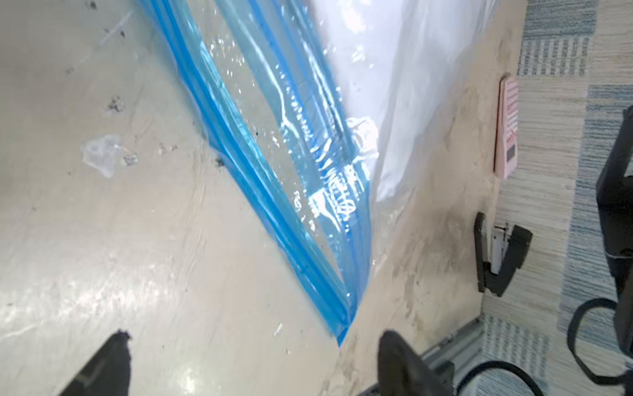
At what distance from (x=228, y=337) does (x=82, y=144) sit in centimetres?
13.8

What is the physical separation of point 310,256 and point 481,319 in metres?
0.60

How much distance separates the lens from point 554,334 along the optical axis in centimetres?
74.3

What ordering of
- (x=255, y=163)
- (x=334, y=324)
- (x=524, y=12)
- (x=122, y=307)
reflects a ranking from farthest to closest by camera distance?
1. (x=524, y=12)
2. (x=334, y=324)
3. (x=255, y=163)
4. (x=122, y=307)

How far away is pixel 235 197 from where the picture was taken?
20.7cm

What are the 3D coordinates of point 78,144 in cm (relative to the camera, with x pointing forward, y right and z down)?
(13.3, -9.5, -1.9)

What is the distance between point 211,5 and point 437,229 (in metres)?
0.40

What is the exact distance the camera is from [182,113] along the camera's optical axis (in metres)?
0.17

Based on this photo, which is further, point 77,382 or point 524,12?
point 524,12

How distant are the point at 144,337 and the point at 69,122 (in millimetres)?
102

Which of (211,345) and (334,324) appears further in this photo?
(334,324)

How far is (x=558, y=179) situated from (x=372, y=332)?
545 millimetres

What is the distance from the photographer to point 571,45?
73.3 cm

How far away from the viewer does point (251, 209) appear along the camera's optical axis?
0.717ft

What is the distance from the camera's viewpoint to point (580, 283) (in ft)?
2.38

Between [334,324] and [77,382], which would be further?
[334,324]

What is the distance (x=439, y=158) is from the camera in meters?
0.47

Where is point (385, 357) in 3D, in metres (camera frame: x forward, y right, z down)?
(0.110, 0.017, 0.039)

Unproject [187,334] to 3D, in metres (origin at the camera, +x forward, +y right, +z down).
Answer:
(0.200, -0.070, 0.067)

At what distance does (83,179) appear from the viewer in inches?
5.38

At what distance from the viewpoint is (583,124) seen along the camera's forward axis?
0.73 metres

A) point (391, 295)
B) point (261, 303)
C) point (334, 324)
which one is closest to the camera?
point (261, 303)

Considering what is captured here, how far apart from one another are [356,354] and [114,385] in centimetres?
30.8
